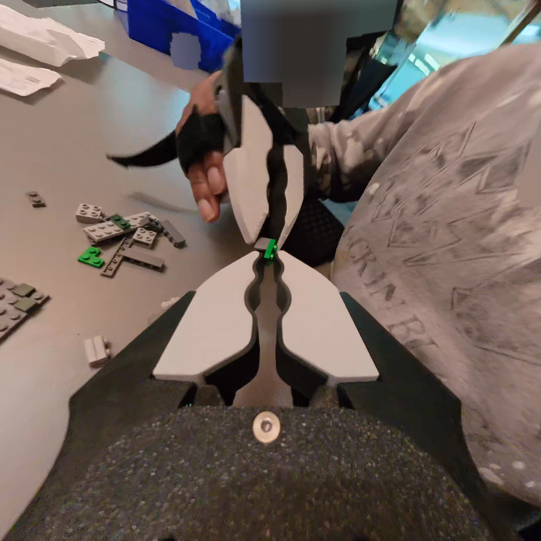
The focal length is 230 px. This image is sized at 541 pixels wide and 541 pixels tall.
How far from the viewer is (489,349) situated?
0.528 feet

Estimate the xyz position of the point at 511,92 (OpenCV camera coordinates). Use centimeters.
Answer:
(21.8, -16.1, 20.5)

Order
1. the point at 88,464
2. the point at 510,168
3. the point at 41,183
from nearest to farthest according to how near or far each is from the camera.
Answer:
1. the point at 88,464
2. the point at 510,168
3. the point at 41,183

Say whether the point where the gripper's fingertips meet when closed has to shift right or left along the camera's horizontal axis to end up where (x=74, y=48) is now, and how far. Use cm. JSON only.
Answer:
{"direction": "left", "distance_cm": 28.2}

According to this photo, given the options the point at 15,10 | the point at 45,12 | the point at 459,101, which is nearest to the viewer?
the point at 459,101

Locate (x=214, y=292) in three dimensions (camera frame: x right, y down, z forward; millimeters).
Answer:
(-23, 9, 94)

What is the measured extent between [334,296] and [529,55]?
32.5cm

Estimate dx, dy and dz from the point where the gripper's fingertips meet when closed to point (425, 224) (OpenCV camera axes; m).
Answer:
(0.148, -0.034, 0.072)

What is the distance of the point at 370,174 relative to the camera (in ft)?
1.193

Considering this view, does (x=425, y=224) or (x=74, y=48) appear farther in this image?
(x=74, y=48)

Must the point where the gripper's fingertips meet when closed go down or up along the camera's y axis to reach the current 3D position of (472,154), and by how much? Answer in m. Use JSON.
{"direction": "up", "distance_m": 0.093}

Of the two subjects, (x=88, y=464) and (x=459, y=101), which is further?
(x=459, y=101)

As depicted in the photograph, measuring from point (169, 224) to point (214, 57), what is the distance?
76.7 cm

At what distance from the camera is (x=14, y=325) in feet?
0.456

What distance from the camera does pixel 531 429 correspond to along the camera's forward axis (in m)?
0.141

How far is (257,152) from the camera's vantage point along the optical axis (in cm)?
14.5

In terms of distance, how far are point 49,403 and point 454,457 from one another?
186 mm

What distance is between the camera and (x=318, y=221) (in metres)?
0.365

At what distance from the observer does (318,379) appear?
0.211 ft

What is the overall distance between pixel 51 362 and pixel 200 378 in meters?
0.140

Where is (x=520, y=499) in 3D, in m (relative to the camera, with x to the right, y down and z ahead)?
(0.162, 0.148, 0.147)

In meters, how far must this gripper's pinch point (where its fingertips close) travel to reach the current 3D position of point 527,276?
0.174

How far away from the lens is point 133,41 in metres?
0.585

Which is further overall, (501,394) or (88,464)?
(501,394)

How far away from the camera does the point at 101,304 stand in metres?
0.170

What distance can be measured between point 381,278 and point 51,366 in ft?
0.908

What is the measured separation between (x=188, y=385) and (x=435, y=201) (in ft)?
0.825
